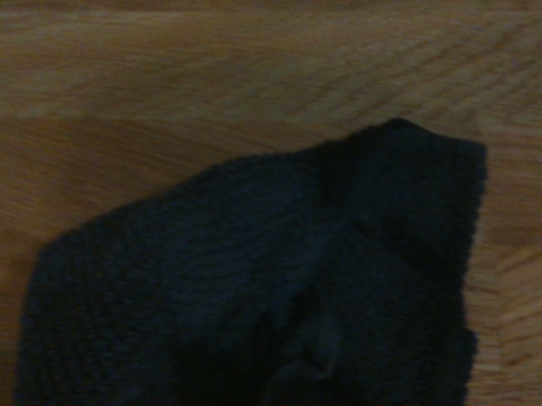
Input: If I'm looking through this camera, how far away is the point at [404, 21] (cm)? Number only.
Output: 31.2
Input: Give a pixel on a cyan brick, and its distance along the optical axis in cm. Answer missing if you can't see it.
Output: missing
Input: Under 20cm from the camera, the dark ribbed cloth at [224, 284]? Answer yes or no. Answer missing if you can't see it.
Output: no
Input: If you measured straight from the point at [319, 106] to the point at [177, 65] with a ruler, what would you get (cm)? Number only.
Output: 6.6
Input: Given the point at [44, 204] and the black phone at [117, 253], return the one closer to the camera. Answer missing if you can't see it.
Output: missing
